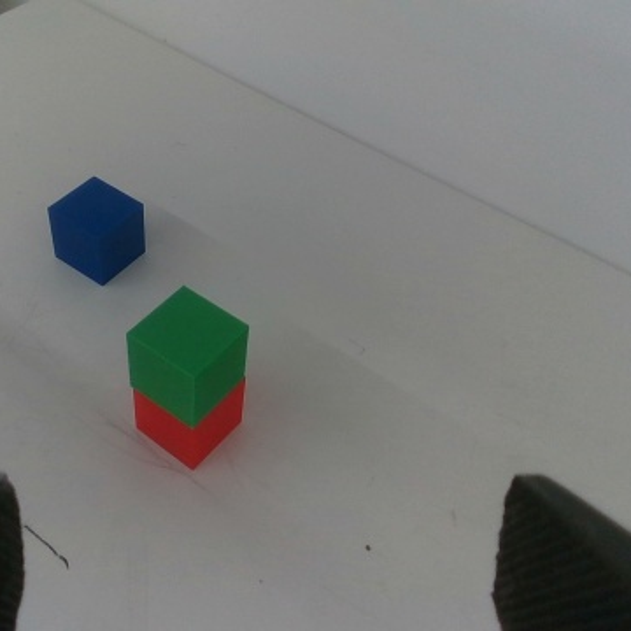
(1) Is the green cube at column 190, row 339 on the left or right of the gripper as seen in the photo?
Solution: left
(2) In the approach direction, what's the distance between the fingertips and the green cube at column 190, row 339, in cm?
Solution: 31.6
